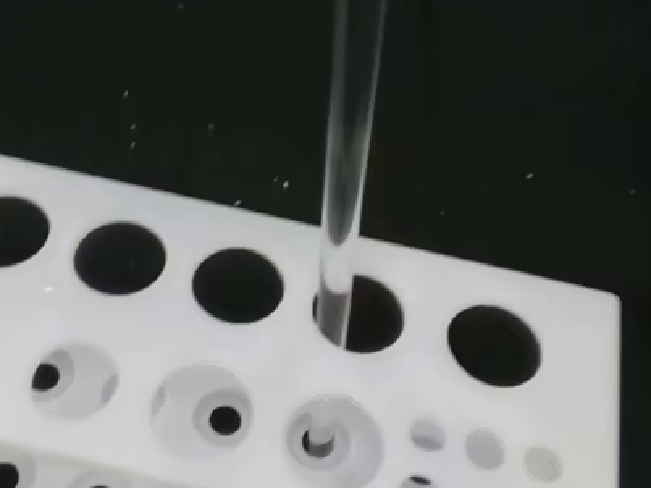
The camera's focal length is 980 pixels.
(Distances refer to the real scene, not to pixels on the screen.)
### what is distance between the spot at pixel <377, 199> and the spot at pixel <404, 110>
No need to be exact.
approx. 4 centimeters

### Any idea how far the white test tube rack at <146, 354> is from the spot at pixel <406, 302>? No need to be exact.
approx. 6 centimeters

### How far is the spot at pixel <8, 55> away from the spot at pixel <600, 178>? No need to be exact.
approx. 23 centimeters

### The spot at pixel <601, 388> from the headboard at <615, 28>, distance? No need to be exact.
not in this picture

